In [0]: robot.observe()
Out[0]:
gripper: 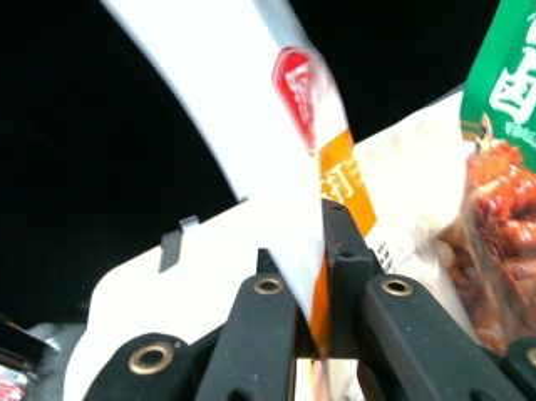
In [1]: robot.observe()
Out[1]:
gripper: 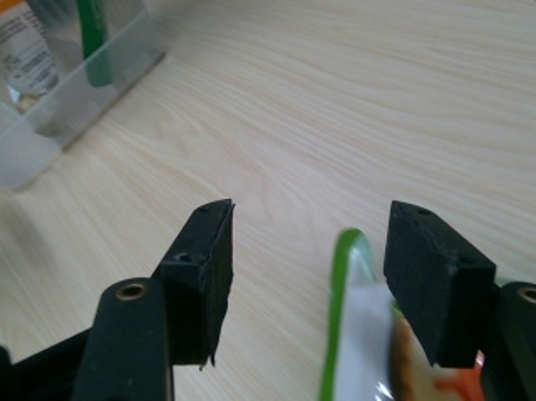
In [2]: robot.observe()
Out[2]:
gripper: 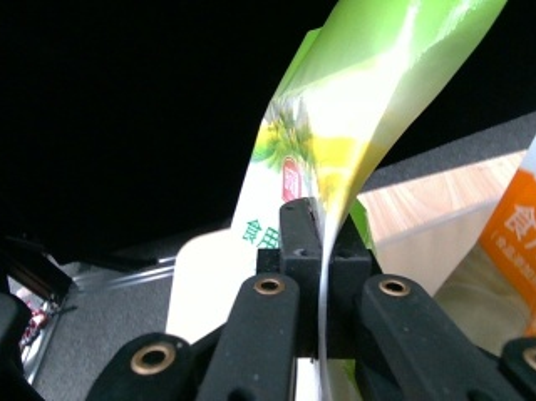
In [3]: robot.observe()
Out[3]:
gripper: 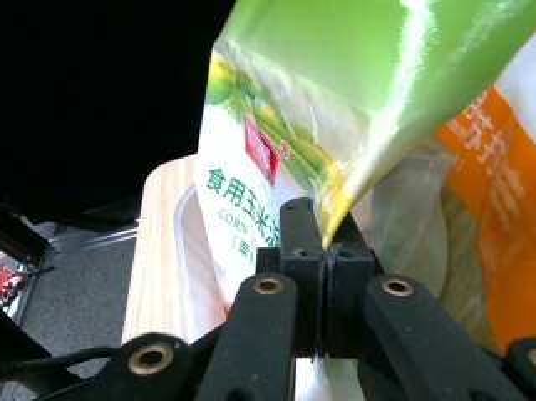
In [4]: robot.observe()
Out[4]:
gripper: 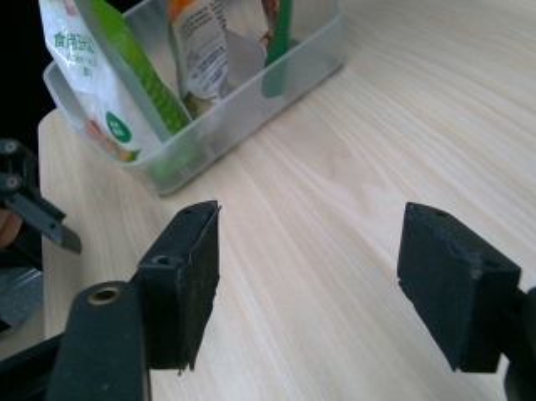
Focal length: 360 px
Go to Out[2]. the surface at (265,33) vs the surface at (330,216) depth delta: 0.644 metres.
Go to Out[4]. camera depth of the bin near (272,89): 0.296 metres.
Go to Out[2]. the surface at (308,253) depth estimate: 0.082 metres.
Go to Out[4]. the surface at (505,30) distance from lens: 0.297 metres.
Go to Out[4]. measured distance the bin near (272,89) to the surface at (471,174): 0.161 metres.
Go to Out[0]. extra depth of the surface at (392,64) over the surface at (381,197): 0.683 metres.
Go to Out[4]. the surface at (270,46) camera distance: 0.275 metres.
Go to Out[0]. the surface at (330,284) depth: 0.080 metres.
